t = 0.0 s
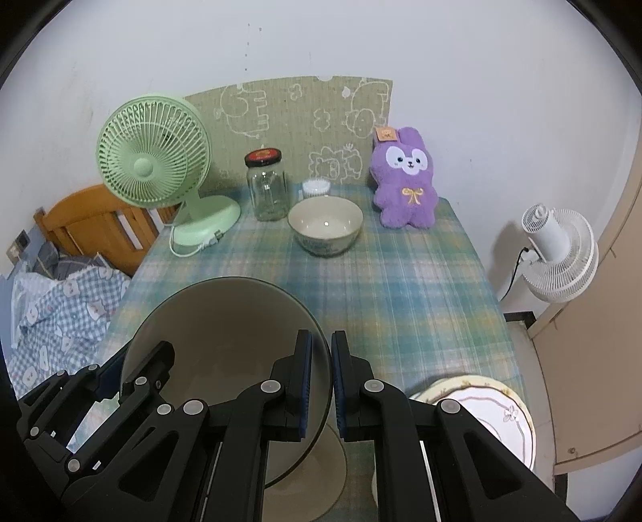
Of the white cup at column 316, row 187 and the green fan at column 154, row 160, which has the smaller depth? The green fan
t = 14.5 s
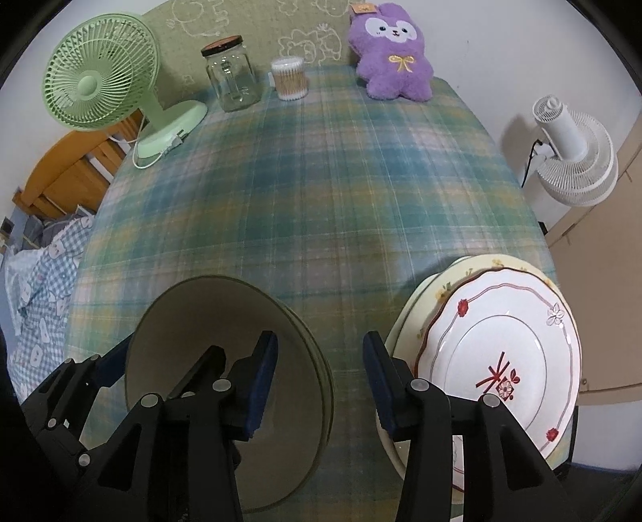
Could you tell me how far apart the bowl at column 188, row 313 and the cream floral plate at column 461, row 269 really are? 19.7 centimeters
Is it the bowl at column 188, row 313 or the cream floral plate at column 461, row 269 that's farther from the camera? The cream floral plate
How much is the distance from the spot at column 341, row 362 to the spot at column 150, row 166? 43.8 centimeters
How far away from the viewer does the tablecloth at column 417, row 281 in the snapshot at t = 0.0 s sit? 39.2 centimeters
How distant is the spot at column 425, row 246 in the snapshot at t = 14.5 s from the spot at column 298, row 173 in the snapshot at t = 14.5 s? 16.7 centimeters
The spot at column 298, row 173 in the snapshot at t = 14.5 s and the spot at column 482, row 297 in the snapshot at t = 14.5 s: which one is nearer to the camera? The spot at column 482, row 297 in the snapshot at t = 14.5 s
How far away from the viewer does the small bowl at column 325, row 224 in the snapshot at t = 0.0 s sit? 44.4 centimeters
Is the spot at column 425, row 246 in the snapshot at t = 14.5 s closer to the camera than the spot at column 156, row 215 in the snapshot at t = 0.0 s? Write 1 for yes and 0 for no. 1
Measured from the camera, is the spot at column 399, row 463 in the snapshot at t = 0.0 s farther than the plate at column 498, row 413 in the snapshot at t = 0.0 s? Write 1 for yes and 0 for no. 0
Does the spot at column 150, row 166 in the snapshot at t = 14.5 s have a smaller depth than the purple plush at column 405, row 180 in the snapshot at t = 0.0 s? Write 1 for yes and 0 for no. 1
